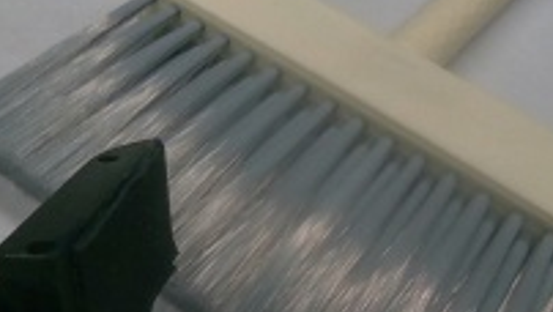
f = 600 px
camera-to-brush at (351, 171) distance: 0.15 meters
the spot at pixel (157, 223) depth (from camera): 0.09 meters
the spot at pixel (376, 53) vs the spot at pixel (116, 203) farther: the spot at pixel (376, 53)
